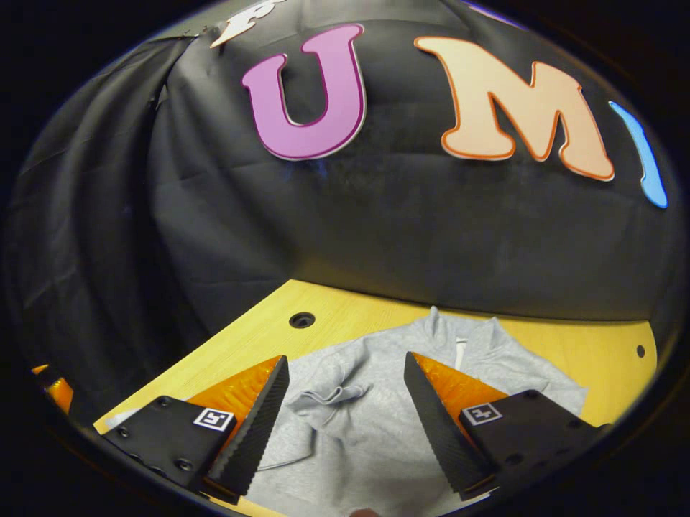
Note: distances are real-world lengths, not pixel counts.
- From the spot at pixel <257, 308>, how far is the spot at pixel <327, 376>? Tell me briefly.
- approx 28.7 centimetres
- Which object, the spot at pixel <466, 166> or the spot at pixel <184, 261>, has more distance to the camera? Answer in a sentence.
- The spot at pixel <184, 261> is farther.
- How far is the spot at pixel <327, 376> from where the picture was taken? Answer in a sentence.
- I'd estimate 28.1 centimetres.
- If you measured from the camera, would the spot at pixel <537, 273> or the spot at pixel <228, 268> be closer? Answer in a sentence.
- It looks like the spot at pixel <537, 273> is nearer.
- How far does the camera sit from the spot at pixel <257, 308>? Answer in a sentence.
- I'd say 49.9 centimetres.
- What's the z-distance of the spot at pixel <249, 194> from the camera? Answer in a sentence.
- That's 46.9 centimetres.
